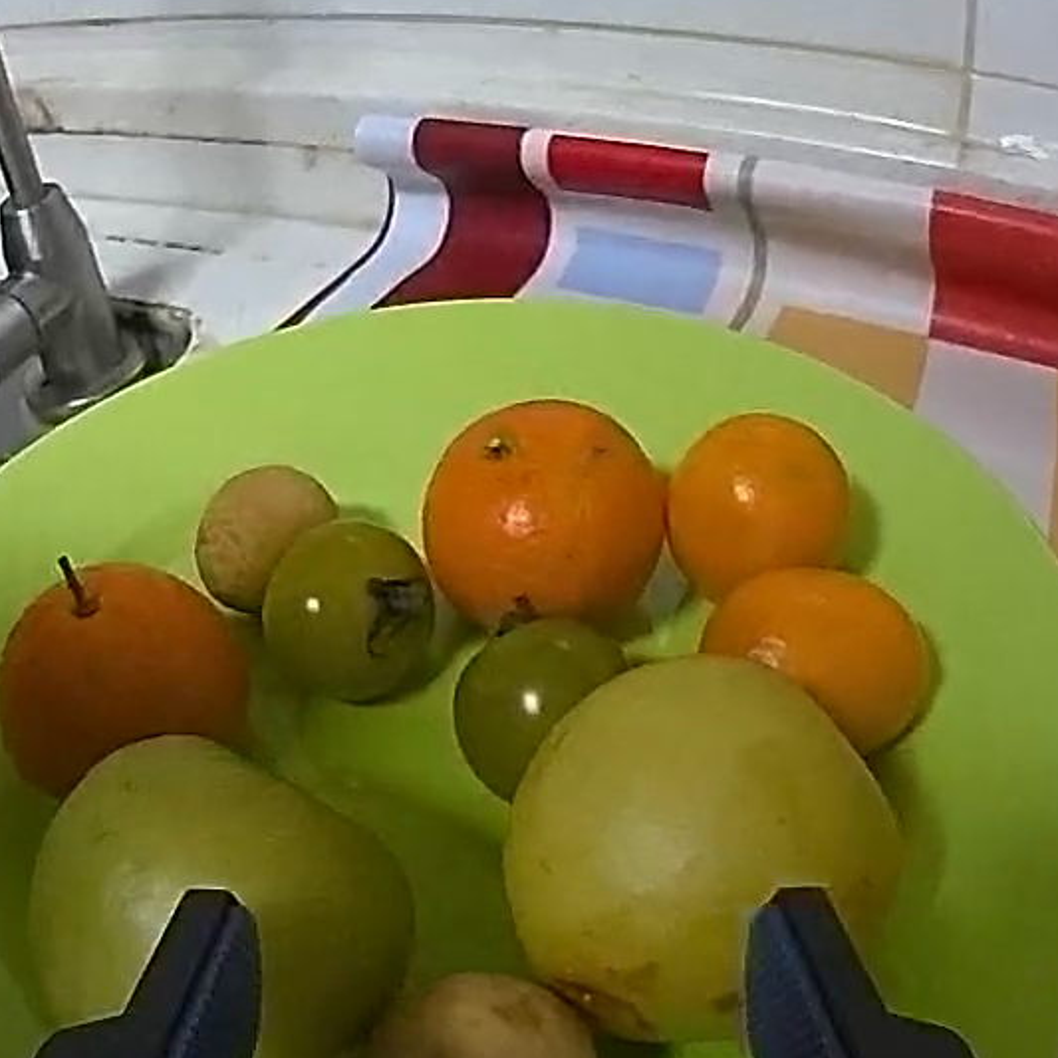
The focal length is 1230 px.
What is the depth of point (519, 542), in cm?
19.2
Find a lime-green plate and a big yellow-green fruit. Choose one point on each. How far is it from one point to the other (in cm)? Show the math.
Lime-green plate: at (1043, 656), depth ≈ 18.2 cm
Big yellow-green fruit: at (693, 844), depth ≈ 13.4 cm
Offset across the image ≈ 6.8 cm
Depth offset = 18.2 - 13.4 = 4.8 cm
Total distance = sqrt(offset across the image^2 + depth offset^2) = sqrt(6.8^2 + 4.8^2) = 8.3 cm
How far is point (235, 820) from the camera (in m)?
0.13
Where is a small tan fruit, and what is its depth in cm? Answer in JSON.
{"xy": [264, 532], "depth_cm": 20.7}
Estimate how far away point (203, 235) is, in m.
0.36
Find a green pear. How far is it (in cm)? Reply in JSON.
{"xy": [187, 826], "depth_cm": 13.2}
